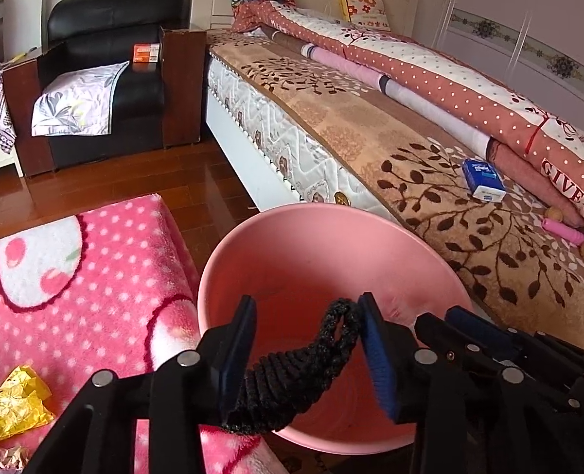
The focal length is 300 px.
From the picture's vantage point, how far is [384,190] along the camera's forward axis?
1.394 feet

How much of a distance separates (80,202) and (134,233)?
3.225 feet

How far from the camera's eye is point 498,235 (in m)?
0.34

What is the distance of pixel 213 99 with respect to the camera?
1.14 meters

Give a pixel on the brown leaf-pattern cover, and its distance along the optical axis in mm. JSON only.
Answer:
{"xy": [457, 199], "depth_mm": 381}

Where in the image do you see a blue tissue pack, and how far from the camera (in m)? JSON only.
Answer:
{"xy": [484, 179], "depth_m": 0.375}

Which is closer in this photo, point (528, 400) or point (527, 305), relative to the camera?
point (528, 400)

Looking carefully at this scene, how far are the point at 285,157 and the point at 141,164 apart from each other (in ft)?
2.65

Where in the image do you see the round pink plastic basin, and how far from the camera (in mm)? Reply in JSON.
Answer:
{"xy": [311, 247], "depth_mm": 303}

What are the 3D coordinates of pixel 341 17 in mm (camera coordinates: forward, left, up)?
(1649, -322, 1516)

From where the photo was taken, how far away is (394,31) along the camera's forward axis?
6.281 feet

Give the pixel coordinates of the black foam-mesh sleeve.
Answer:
(297,374)

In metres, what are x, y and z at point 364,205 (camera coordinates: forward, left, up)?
(0.494, -0.122, 0.053)

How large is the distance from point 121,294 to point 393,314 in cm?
27.1

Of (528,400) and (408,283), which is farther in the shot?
(408,283)

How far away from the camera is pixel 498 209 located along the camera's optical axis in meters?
0.37

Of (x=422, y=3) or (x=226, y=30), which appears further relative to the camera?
(x=422, y=3)

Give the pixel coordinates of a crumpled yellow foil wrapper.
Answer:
(10, 407)

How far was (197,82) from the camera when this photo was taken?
1112 mm

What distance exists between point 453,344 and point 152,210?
279mm

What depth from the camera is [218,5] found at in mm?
1308

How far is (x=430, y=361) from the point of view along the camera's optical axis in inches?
2.92
